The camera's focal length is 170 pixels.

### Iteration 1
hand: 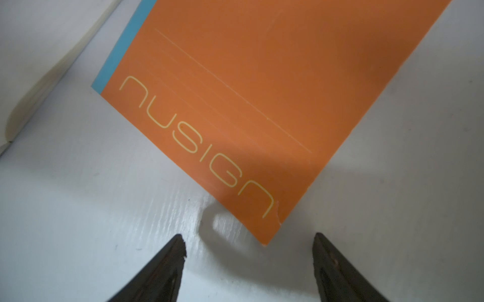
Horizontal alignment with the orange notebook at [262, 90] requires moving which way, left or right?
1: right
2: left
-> 1

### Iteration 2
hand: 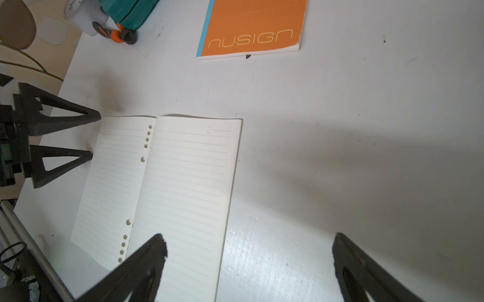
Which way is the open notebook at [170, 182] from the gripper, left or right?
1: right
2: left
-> 2
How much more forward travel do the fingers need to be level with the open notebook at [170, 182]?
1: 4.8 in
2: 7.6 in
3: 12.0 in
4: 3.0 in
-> 1

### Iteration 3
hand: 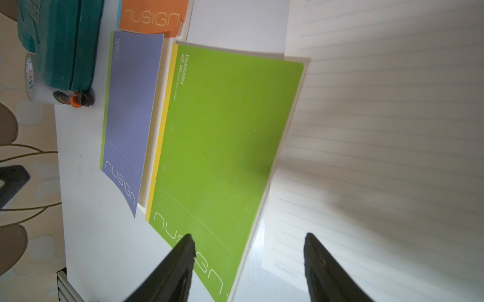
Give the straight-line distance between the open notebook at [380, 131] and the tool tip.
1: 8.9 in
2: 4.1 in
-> 2
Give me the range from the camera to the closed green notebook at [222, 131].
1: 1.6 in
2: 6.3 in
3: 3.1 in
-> 2
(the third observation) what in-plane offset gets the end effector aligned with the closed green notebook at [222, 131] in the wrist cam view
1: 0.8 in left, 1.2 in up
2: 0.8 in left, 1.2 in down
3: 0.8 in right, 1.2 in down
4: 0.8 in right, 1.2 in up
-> 1
